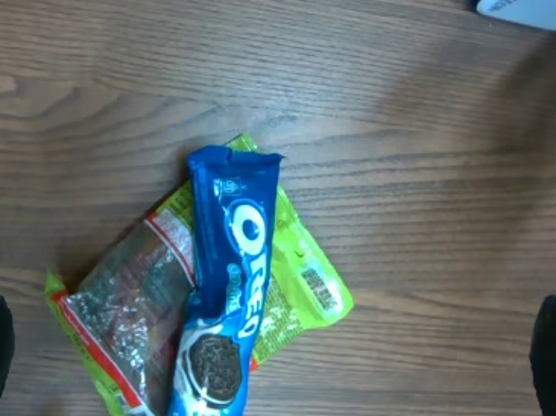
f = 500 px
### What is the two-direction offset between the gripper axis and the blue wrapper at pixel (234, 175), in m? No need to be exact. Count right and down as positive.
-0.02, 0.07

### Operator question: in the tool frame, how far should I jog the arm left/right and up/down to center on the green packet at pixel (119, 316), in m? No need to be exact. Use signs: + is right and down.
-0.09, 0.15

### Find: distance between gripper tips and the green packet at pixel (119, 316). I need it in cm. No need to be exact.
23

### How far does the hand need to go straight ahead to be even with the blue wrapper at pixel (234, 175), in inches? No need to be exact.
7

